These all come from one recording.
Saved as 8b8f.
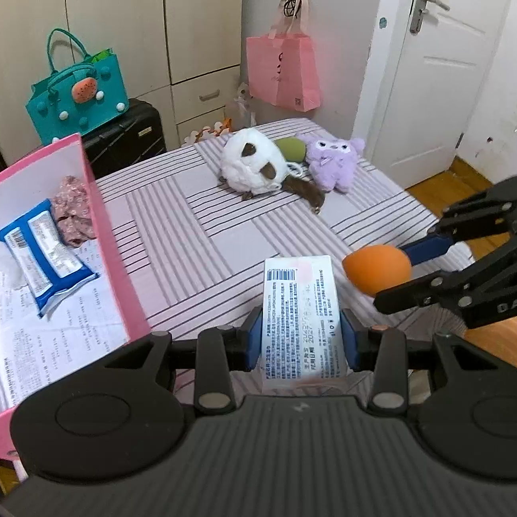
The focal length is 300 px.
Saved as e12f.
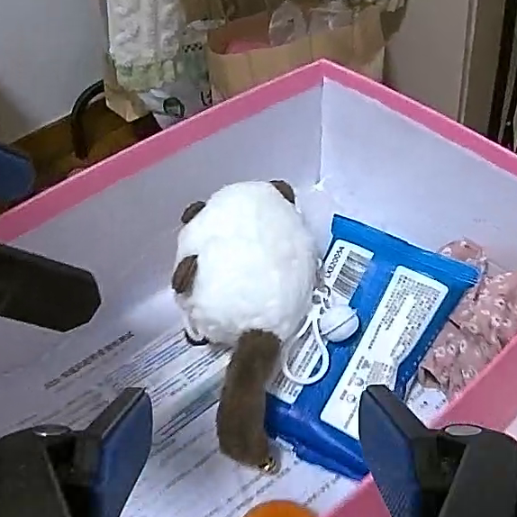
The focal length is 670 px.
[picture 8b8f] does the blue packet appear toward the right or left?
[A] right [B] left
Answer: [B]
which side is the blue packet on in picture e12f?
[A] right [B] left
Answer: [A]
